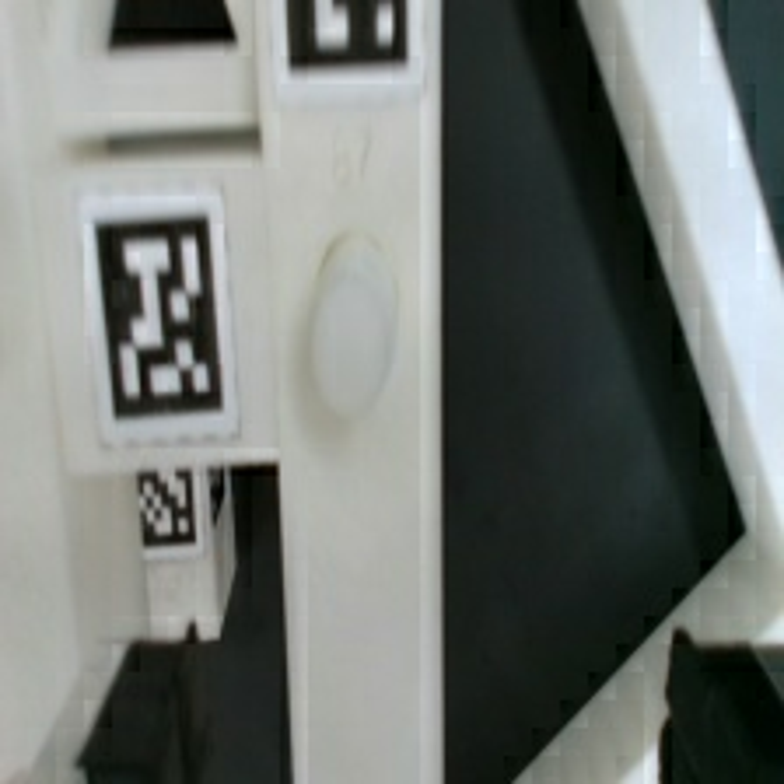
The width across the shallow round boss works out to 13 mm.
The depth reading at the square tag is 98 mm.
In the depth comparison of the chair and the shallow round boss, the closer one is the shallow round boss.
